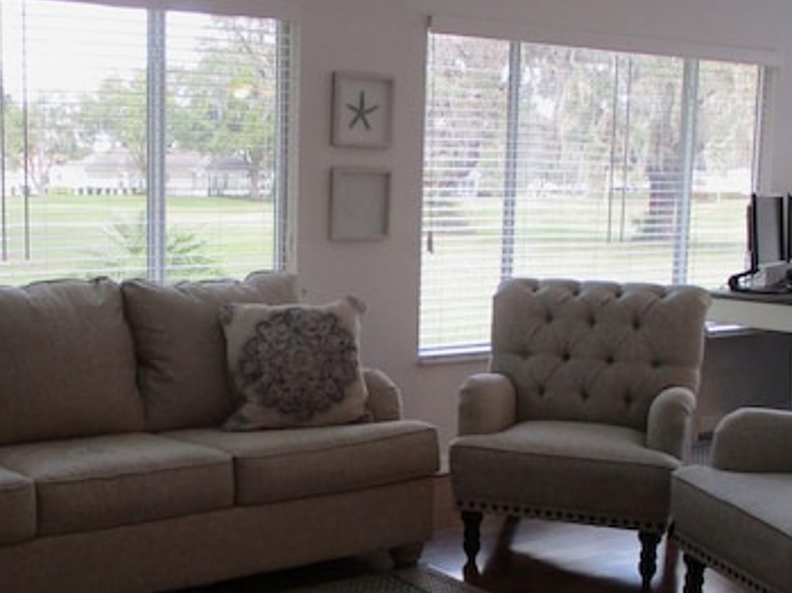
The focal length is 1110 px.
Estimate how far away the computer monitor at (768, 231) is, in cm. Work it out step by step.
Edge pixels: (765, 194), (766, 266)
Physical size ~ 34.6 cm
Size in the image = sqrt((766 - 765)**2 + (266 - 194)**2) = 72 px
Distance from the camera = focal length * physical size / size in the image = 1110 * 34.6 / 72 = 533.4 cm
